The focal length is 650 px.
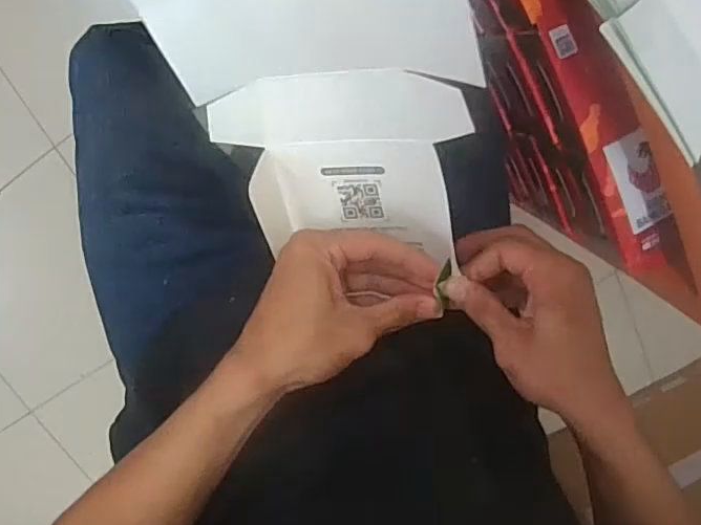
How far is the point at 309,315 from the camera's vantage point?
36.1 centimetres

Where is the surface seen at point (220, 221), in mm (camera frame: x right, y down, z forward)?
(-97, -31, 476)

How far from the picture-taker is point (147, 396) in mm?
486

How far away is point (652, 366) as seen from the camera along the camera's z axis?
141.2 cm

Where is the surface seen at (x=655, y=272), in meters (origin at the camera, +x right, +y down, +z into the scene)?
(0.285, 0.005, 0.555)

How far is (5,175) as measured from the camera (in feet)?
3.51

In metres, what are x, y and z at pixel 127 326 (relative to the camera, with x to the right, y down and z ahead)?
(-0.180, 0.051, 0.498)

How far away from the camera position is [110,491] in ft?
1.12

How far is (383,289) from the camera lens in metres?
0.42

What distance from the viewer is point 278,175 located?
41.4 cm

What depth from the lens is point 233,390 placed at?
0.35 metres

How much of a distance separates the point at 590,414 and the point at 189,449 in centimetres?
22.6

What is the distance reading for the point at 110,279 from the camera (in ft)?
1.67
